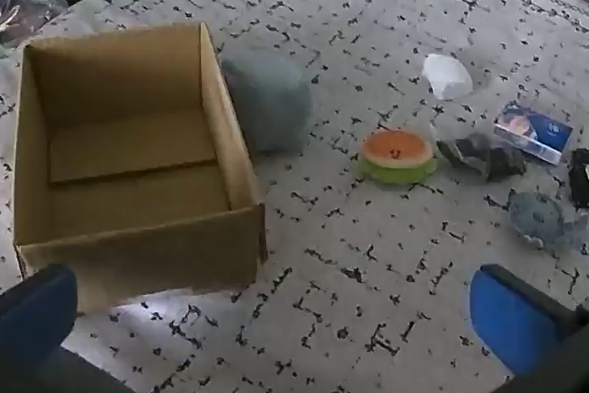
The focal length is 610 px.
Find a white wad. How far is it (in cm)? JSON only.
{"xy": [447, 77], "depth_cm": 56.6}
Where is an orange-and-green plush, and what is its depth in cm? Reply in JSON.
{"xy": [396, 156], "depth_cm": 47.7}
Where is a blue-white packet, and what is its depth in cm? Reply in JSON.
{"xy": [535, 134], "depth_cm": 50.8}
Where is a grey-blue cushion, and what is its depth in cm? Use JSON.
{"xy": [271, 103], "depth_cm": 47.5}
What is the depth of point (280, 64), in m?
0.492
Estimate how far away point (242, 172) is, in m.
0.388
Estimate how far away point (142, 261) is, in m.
0.359
